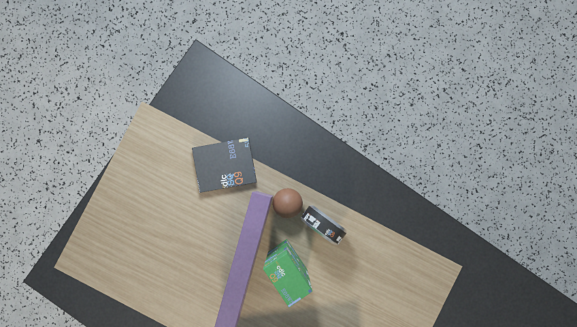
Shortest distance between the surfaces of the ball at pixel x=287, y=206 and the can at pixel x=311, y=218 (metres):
0.007 m
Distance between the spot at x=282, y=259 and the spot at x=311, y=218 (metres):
0.155 m
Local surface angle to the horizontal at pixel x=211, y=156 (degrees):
0°
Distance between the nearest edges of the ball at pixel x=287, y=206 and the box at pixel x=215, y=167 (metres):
0.043 m
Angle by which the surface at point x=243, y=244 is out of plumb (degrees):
90°
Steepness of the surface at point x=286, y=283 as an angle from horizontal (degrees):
0°
